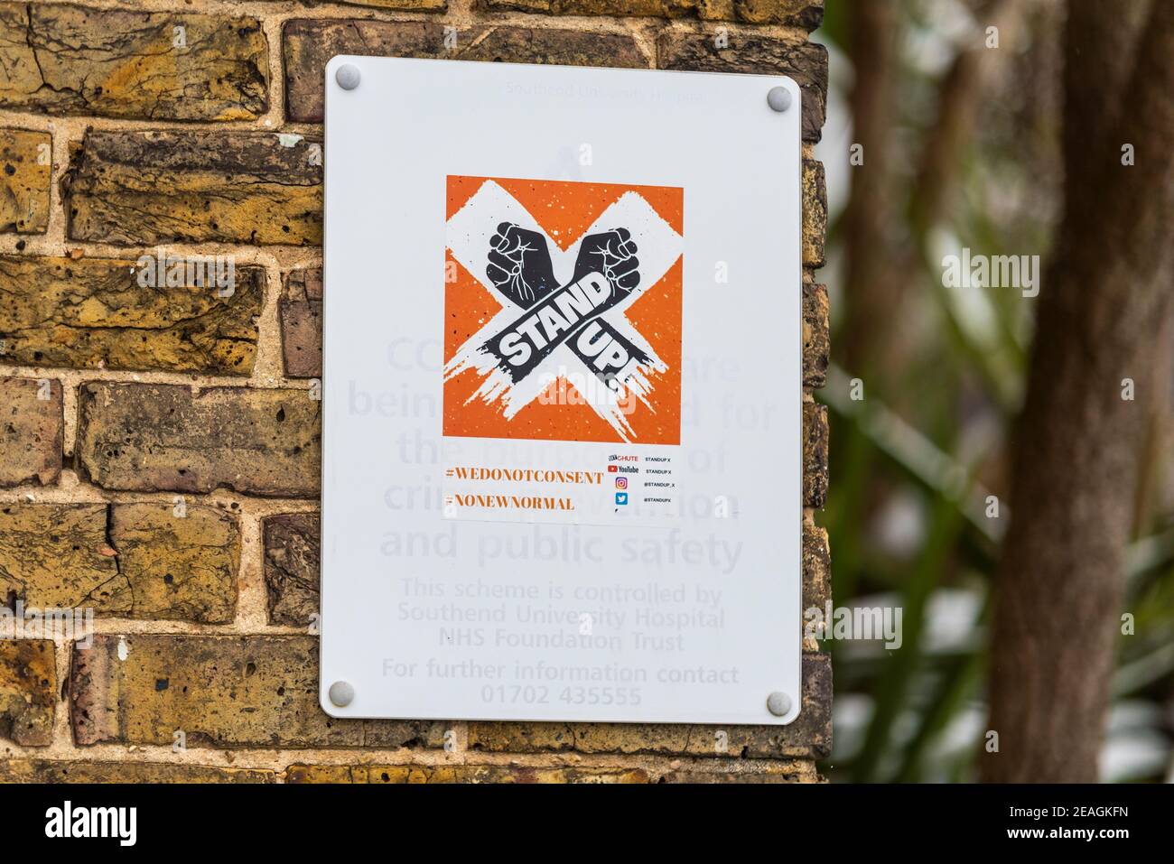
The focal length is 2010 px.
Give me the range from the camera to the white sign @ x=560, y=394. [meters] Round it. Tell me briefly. Close to 1.2 meters.
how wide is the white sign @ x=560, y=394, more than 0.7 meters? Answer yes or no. no
